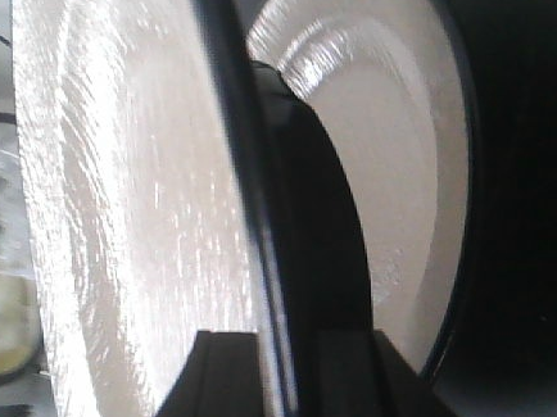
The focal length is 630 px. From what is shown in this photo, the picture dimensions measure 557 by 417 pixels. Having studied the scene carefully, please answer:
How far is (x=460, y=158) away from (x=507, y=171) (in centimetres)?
2.9

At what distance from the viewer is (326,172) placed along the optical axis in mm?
154

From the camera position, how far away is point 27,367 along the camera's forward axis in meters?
0.90

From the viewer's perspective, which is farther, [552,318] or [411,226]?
[411,226]

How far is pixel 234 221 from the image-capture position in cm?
15.7

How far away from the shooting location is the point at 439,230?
245mm

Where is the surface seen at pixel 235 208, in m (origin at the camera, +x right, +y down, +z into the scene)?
(-0.010, 0.000, 0.154)

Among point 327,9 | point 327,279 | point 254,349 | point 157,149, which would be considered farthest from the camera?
point 327,9

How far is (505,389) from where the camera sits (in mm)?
248

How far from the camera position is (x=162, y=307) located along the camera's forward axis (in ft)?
0.70

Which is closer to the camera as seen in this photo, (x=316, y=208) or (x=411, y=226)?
(x=316, y=208)

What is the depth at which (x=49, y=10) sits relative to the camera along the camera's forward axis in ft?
0.70

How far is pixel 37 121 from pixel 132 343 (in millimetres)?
94

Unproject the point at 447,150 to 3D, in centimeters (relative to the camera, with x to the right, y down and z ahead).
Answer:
(6.5, -2.2, 24.4)

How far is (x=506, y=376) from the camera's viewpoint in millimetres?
248

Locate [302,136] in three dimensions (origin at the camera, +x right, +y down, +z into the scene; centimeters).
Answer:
(0.6, -1.8, 15.5)

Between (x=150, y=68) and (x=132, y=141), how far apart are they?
0.110 feet

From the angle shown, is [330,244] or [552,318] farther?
[552,318]

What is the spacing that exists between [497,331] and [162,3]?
18.2 centimetres

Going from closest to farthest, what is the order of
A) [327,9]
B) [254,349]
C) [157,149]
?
[254,349] → [157,149] → [327,9]

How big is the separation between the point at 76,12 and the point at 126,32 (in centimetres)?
2.8

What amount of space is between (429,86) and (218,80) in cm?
17.6

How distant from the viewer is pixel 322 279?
133 millimetres
